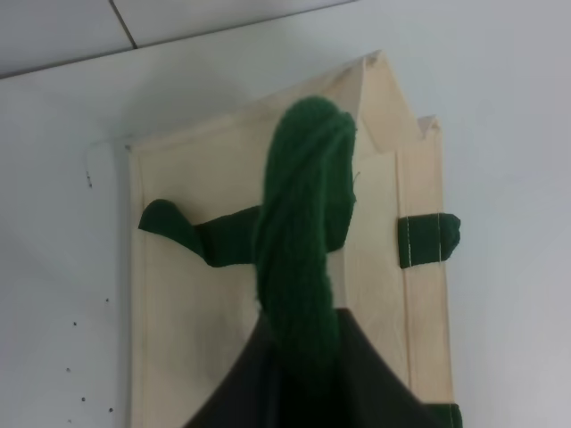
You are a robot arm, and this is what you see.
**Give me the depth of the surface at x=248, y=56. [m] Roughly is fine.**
around 0.49 metres

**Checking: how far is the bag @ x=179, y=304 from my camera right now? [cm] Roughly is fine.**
around 45 centimetres

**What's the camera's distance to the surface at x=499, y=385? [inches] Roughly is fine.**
around 17 inches

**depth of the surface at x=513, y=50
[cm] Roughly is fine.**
around 48 centimetres

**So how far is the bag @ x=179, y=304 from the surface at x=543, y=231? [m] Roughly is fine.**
around 0.31 metres

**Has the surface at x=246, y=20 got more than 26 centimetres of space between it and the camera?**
yes

